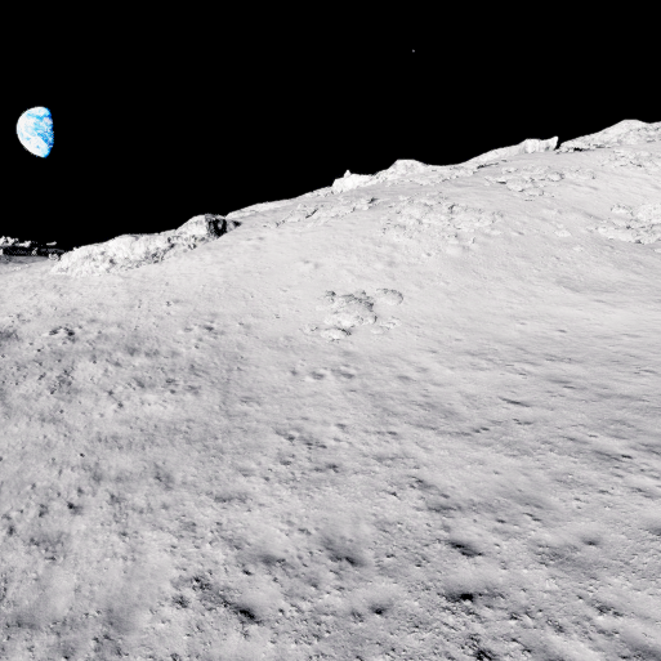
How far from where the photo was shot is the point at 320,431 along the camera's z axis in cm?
1224

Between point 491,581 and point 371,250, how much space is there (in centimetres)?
2212

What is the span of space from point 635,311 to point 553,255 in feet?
21.5

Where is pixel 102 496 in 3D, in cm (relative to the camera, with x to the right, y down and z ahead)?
(-579, 427, 1064)

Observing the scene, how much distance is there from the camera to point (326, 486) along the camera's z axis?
9.86m

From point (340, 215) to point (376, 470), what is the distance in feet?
87.3

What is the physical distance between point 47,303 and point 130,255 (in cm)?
685

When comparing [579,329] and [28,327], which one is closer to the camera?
[579,329]

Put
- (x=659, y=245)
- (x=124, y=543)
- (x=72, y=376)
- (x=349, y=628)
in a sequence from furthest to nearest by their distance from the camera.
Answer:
(x=659, y=245) → (x=72, y=376) → (x=124, y=543) → (x=349, y=628)

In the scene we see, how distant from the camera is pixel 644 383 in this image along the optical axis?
39.4 feet

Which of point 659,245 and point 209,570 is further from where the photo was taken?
point 659,245

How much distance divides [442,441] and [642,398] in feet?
19.8

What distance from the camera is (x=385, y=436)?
453 inches

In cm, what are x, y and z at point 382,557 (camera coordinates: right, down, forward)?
(101, 438, 766)

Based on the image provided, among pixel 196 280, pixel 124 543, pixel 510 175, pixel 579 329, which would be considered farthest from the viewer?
pixel 510 175

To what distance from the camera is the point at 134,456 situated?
12208 mm

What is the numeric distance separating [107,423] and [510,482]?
41.6 ft

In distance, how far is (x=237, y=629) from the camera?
6.72 metres

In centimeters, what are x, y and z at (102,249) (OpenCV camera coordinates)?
(-1745, -615, 3328)

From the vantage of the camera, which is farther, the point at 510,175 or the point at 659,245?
the point at 510,175

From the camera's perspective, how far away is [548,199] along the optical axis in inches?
1180

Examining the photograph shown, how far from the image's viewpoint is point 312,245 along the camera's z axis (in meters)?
29.7

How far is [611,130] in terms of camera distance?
156ft
